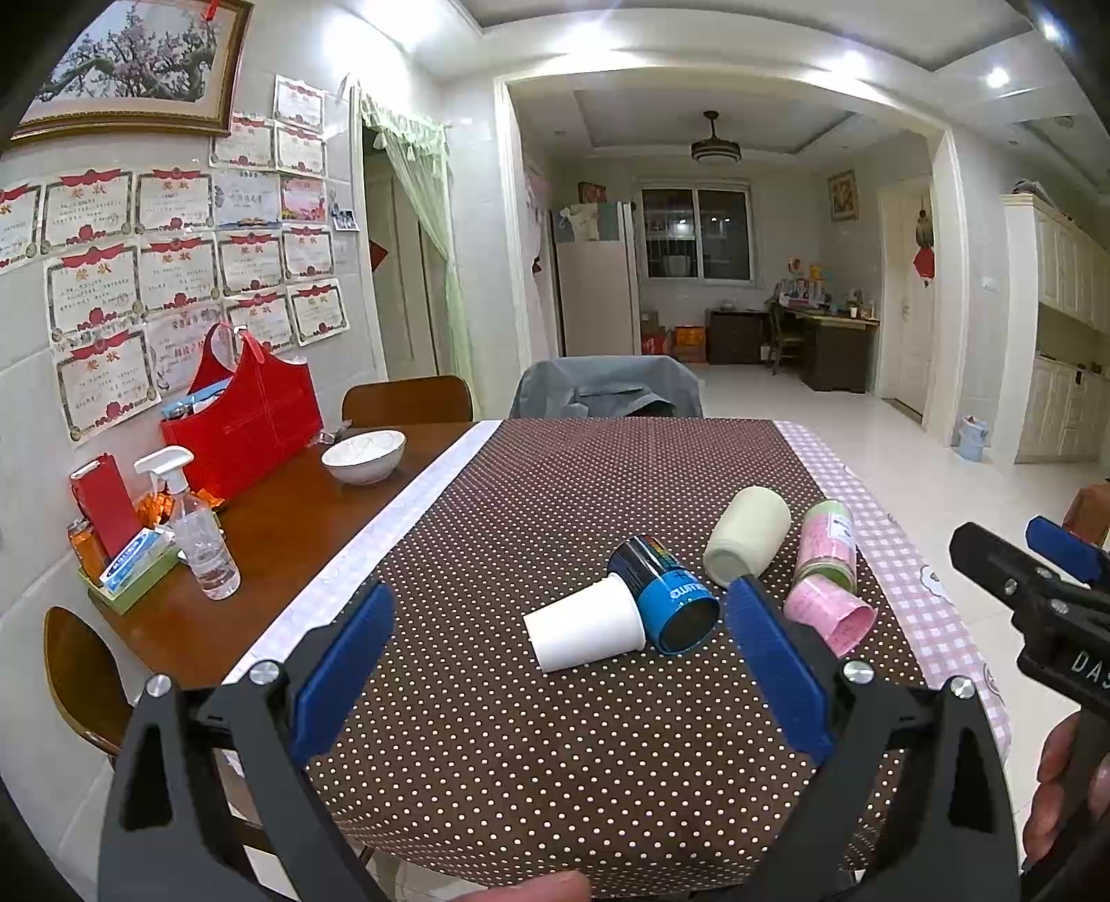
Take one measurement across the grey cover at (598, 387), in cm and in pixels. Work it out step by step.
True span ≈ 50.7 cm
Opposite edges: (516, 388), (699, 386)
Span in pixels = √((699 - 516)² + (388 - 386)²) = 183 px
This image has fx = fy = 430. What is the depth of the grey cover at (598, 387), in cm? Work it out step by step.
Depth = focal length · true span / span in pixels = 430 · 50.7 / 183 = 119.1 cm
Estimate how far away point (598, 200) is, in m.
3.558
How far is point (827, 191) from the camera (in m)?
3.429
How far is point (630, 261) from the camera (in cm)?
355.0
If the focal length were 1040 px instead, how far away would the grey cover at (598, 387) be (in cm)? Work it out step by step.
Depth = focal length · true span / span in pixels = 1040 · 50.7 / 183 = 288.1 cm
